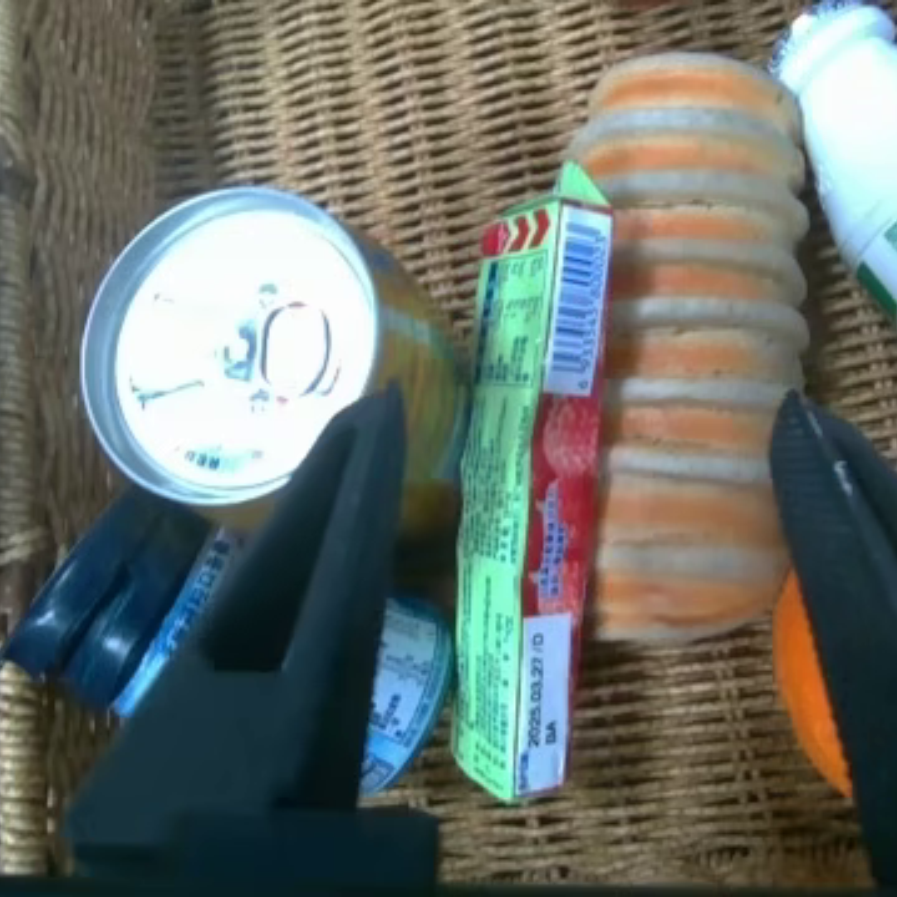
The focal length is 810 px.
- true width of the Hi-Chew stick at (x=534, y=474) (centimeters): 3.1
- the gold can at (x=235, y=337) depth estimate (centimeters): 14.9
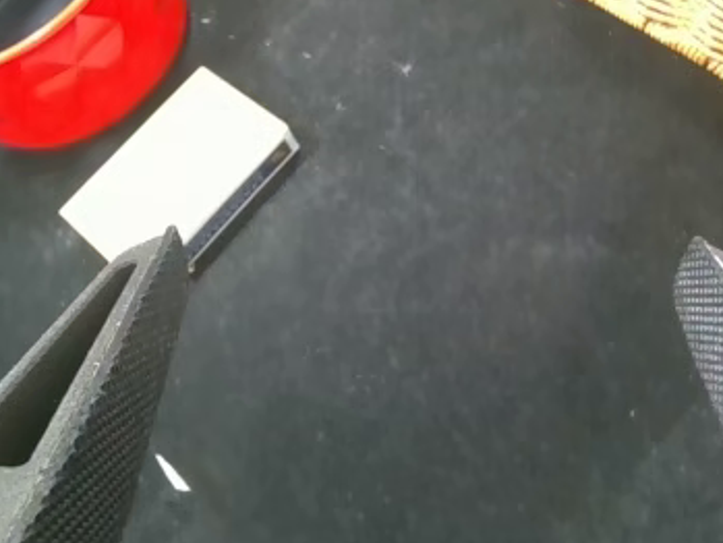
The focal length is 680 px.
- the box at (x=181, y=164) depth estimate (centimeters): 30.2
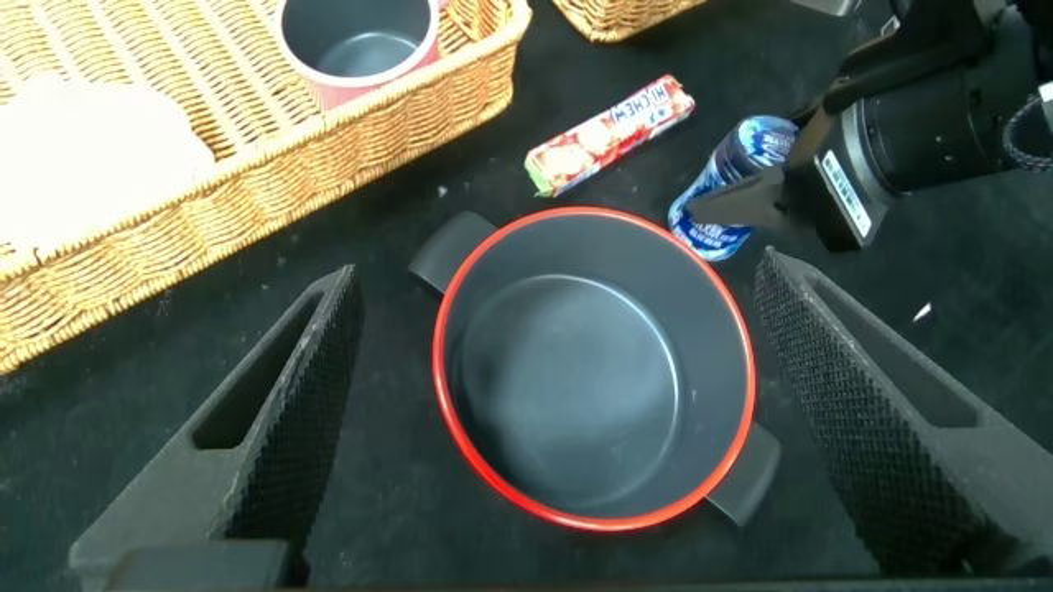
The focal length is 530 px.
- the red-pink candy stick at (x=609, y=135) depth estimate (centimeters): 33.9
